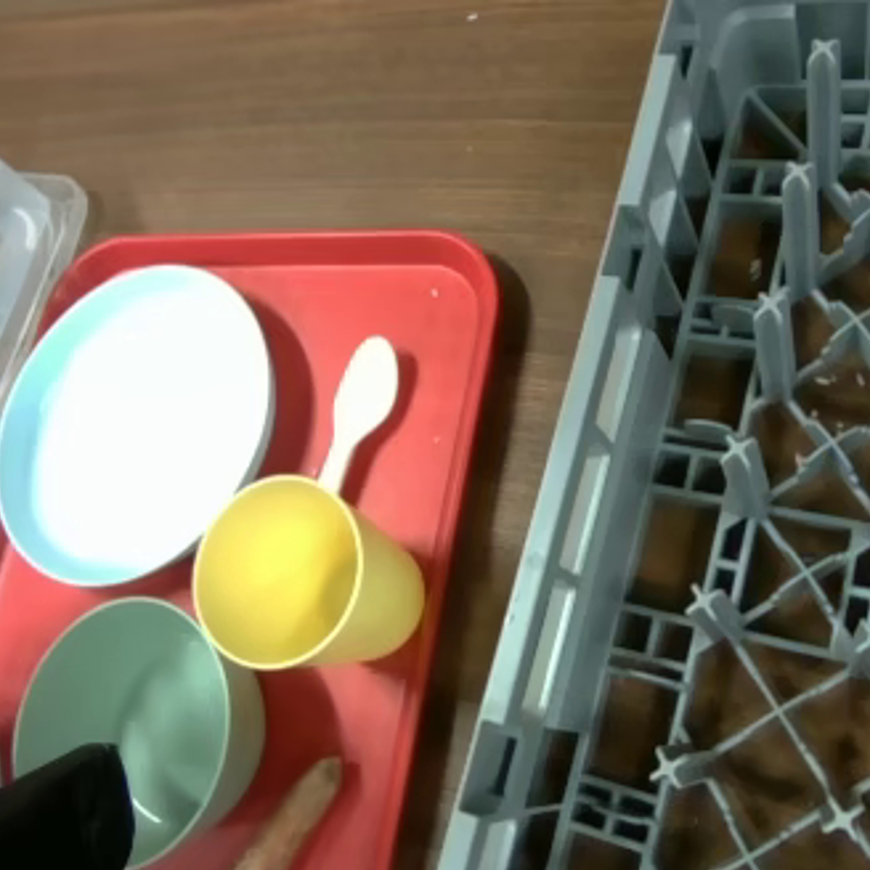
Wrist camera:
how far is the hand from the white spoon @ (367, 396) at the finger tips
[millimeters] I estimate 356 millimeters.
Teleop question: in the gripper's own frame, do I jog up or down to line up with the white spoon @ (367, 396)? In the tool frame, the vertical direction toward the white spoon @ (367, 396) is down.
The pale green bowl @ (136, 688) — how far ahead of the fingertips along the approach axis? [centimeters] The pale green bowl @ (136, 688) is 27.5 centimeters ahead.
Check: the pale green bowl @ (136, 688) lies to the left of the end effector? yes
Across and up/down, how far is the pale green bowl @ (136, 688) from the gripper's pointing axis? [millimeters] In the gripper frame, pointing the fingers straight at the pale green bowl @ (136, 688) calls for a shift of 204 millimeters left and 206 millimeters down.
